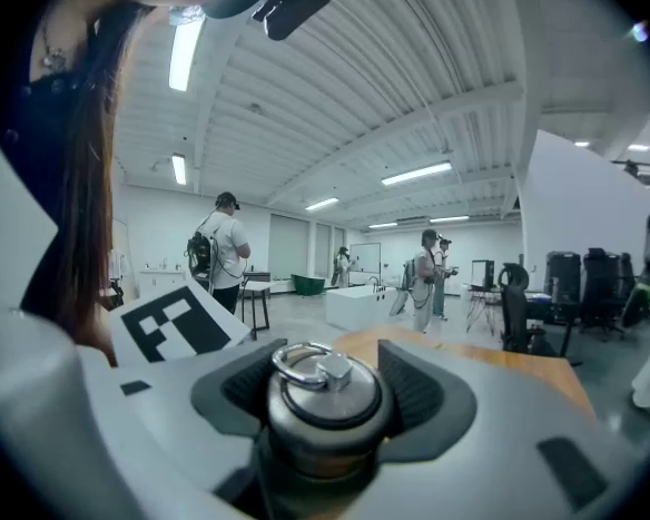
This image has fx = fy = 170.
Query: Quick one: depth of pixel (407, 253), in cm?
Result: It's about 486.9 cm away.
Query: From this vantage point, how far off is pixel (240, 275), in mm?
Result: Roughly 1326 mm.
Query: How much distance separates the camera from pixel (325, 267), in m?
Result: It's 5.351 m away.
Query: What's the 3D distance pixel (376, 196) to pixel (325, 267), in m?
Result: My estimate is 2.685 m.
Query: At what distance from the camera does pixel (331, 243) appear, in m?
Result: It's about 5.356 m away.
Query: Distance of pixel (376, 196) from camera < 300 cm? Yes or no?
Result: no
